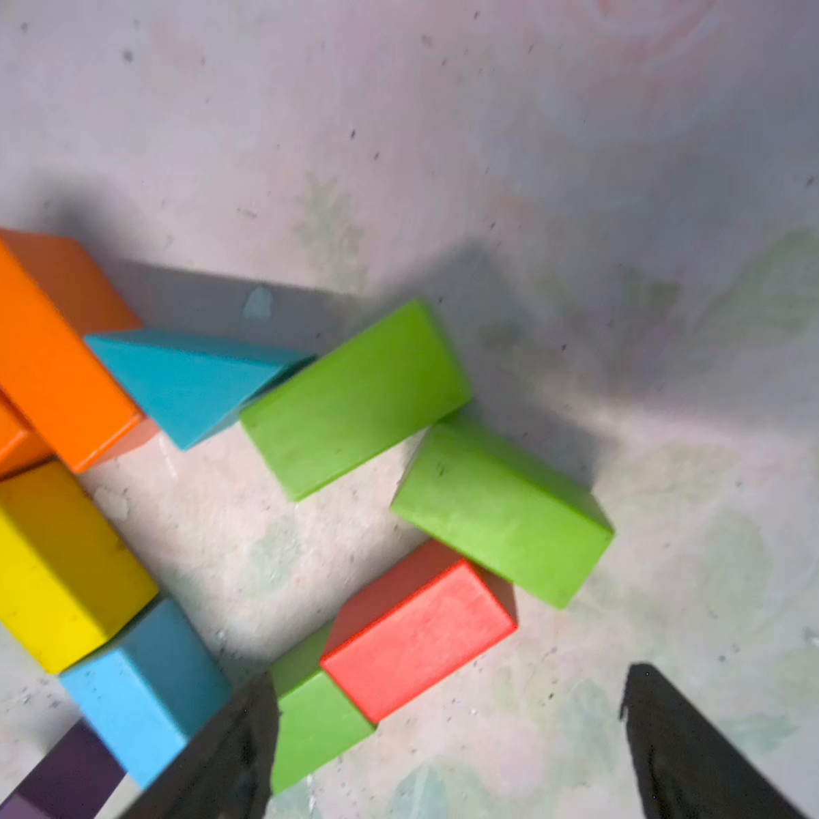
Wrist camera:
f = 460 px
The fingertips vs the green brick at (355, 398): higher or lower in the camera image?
Lower.

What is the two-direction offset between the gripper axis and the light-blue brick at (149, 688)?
10.0 cm left; 6.1 cm down.

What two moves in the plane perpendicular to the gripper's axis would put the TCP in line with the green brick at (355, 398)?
2.4 cm left; 3.6 cm up.

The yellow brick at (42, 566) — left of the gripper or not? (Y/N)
Y.

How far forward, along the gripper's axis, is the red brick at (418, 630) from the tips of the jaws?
4.0 cm.

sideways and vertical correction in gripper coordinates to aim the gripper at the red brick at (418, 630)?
0.7 cm left; 3.4 cm down.

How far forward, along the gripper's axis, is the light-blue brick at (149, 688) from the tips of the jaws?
4.0 cm.

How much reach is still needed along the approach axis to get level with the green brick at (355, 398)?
5.3 cm.

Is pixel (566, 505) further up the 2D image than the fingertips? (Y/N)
Y.

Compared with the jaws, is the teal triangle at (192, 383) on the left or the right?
Left.

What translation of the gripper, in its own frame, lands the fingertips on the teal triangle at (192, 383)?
7.0 cm left; 3.8 cm up; 5.6 cm forward.

